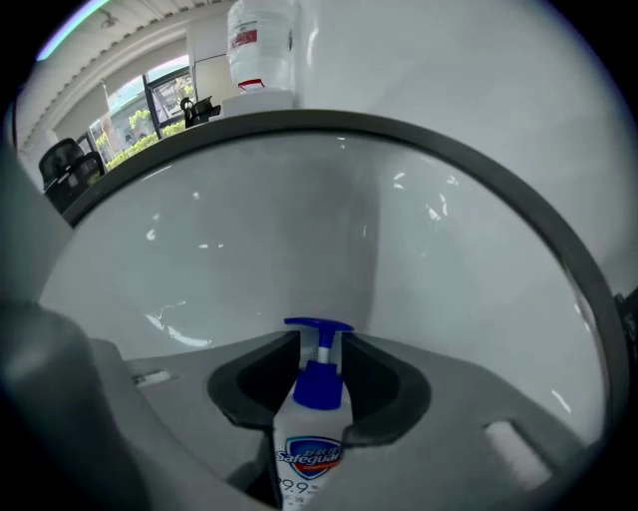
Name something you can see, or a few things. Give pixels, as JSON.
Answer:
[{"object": "white soap pump bottle", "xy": [316, 399]}, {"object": "red label", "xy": [246, 37]}]

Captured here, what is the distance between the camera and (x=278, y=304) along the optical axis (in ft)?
0.32

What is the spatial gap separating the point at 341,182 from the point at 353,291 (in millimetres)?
71

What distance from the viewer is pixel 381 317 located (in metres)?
0.09

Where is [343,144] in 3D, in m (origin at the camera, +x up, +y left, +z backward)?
(0.073, -0.014, -0.084)

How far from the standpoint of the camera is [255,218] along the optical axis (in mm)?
90

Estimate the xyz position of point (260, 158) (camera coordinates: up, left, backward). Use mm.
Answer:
(66, 41, -87)

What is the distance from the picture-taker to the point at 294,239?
0.10m

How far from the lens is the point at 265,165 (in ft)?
0.28

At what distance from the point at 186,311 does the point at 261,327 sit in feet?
0.23

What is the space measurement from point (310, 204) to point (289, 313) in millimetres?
73

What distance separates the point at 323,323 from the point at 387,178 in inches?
4.12

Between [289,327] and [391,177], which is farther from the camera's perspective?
[289,327]

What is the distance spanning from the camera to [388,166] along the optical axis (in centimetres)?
8.3

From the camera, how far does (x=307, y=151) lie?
0.272ft

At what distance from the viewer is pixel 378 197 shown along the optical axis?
0.299ft

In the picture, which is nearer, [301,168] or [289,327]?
[301,168]
